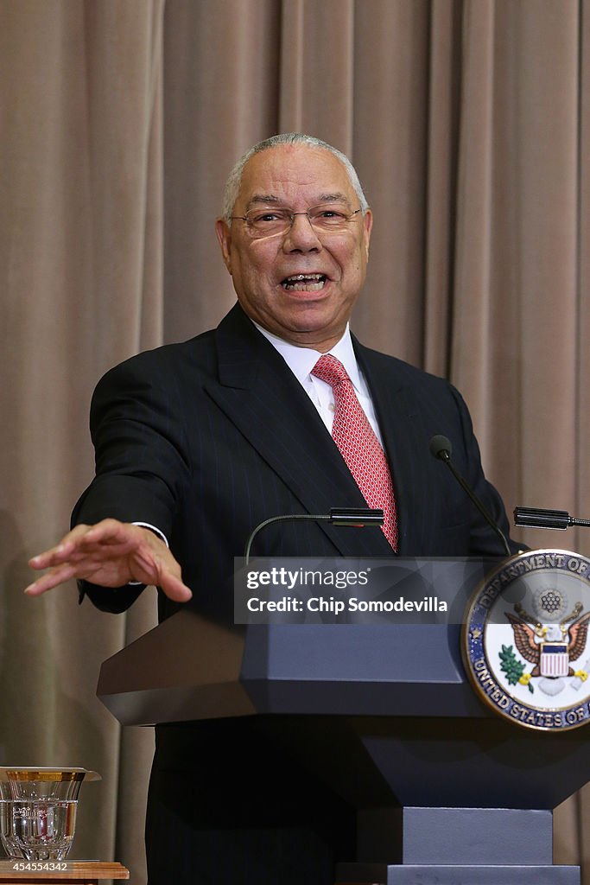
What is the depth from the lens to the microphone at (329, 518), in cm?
369.3
